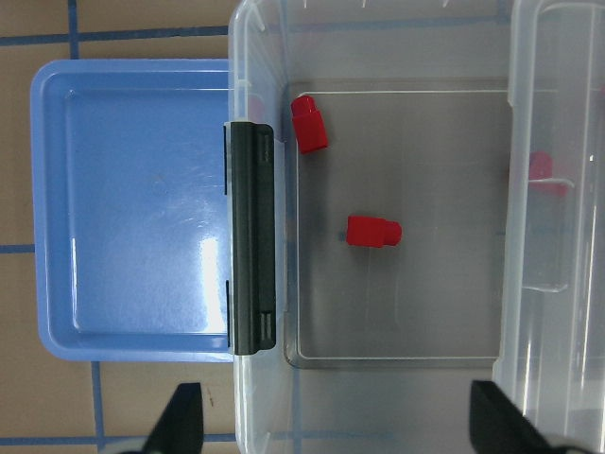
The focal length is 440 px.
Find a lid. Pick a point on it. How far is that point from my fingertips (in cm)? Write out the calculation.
Where the fingertips would meet: at (338, 385), depth ~ 16.0 cm
Lid: at (130, 222), depth ~ 51.1 cm
Ahead = object depth - fingertip depth = 51.1 - 16.0 = 35.1 cm
Right of the fingertips ~ -21.7 cm
Down from the fingertips ~ -6.3 cm
Straight-line distance = sqrt(ahead**2 + right**2 + down**2) = sqrt(35.1**2 + (-21.7)**2 + (-6.3)**2) = 41.7 cm
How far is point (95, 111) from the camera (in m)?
0.504
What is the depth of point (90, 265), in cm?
51.5
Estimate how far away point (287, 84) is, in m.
0.492
